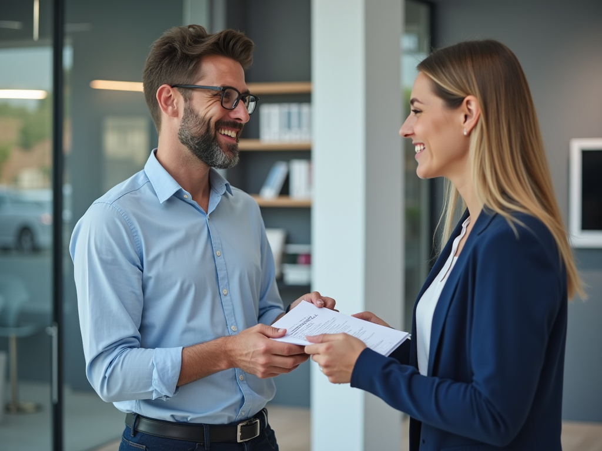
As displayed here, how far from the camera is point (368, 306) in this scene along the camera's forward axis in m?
3.07

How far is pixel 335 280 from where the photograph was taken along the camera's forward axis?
123 inches

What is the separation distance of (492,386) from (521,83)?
2.19 feet

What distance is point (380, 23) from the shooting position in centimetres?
308

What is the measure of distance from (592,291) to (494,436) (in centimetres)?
413

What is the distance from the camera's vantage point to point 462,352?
1273 mm

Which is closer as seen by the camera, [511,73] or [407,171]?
[511,73]

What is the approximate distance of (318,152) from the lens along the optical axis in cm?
316

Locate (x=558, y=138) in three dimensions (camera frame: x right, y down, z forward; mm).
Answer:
(2078, -704, 4910)

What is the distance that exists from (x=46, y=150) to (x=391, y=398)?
3.04 meters

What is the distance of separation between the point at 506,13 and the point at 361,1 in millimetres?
2510

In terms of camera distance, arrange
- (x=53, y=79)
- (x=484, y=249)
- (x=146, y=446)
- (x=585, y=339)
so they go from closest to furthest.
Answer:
(x=484, y=249), (x=146, y=446), (x=53, y=79), (x=585, y=339)

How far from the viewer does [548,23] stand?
490cm

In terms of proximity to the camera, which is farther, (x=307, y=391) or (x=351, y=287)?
(x=307, y=391)

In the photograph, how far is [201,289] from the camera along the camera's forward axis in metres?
1.66

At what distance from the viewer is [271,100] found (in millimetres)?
5141

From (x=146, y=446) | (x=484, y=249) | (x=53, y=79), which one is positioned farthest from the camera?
(x=53, y=79)

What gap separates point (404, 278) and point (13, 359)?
280 centimetres

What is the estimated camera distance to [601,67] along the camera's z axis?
4.82 metres

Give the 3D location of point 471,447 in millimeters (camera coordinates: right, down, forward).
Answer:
(356, 463, 1271)

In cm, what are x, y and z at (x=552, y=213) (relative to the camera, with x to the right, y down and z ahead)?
(54, -3, 131)

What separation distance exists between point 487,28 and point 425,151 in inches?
158

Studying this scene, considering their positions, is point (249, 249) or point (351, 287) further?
point (351, 287)
